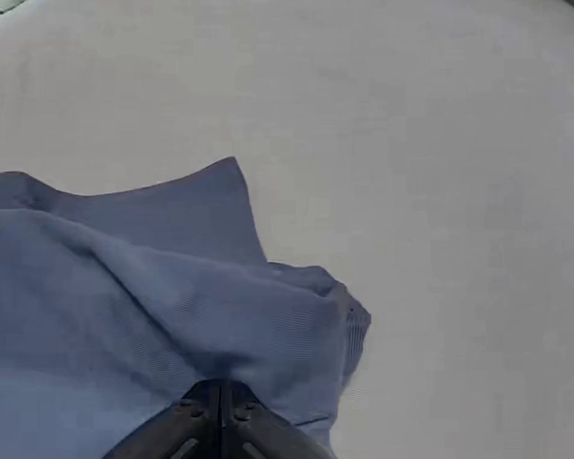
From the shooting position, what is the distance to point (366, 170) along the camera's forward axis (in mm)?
175

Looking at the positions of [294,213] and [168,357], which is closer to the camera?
[168,357]

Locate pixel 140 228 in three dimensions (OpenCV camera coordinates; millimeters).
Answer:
(-68, -1, 151)

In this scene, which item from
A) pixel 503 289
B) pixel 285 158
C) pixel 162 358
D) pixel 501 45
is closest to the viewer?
pixel 162 358

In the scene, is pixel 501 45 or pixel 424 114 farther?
pixel 501 45

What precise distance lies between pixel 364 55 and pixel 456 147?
115 millimetres

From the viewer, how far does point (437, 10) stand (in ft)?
1.128

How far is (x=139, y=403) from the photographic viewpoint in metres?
0.106

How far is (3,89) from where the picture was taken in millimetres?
262

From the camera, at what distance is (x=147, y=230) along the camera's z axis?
0.150m

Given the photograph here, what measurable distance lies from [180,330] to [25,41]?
51.9cm

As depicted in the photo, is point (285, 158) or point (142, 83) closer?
point (285, 158)

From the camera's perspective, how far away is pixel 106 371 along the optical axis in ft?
0.360

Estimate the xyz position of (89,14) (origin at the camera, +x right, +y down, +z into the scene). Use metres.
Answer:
(-0.269, -0.314, 0.378)

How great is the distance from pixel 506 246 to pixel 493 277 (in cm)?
2.1

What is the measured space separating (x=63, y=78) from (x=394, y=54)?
0.295 m

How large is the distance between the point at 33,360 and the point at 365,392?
0.443 ft

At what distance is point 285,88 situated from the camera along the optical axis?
0.221 meters

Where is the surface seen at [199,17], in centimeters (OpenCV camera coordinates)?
(-8.5, -22.6, 31.6)

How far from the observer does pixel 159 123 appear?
0.661ft

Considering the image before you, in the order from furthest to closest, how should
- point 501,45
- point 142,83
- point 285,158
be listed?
point 501,45, point 142,83, point 285,158

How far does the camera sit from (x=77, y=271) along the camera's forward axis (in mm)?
123

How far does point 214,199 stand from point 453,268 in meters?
0.115
